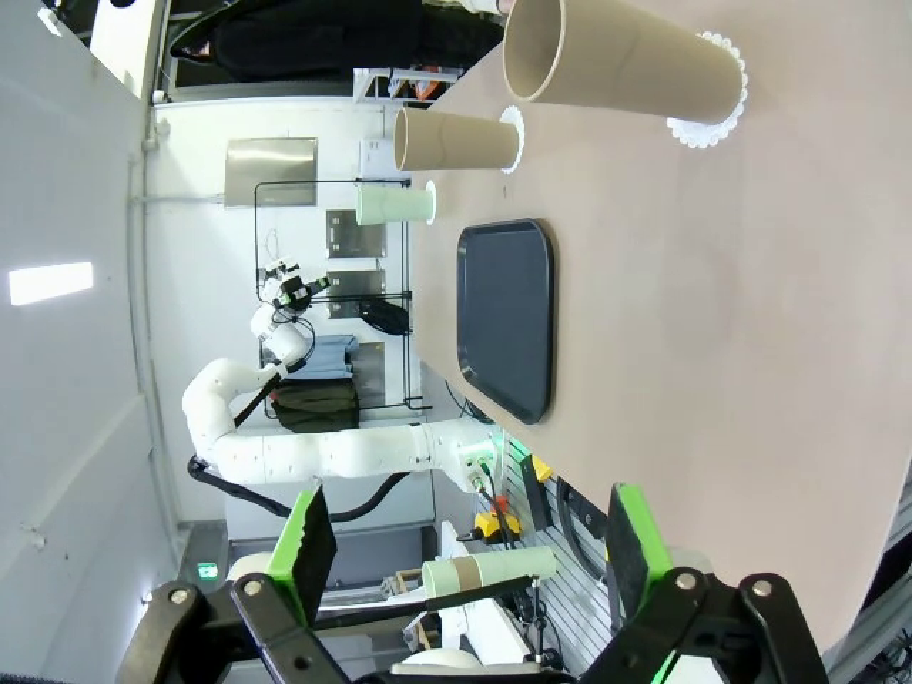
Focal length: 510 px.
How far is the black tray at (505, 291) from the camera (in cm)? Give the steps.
Physical size ≈ 26.6 cm
Edge pixels: (505, 223), (505, 408)
Size in pixels = 408 - 223 = 185 px
Distance from the camera = focal length * physical size / size in pixels = 510 * 26.6 / 185 = 73.3 cm
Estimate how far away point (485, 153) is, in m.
0.64
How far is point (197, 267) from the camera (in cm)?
397.0
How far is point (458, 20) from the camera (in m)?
2.17
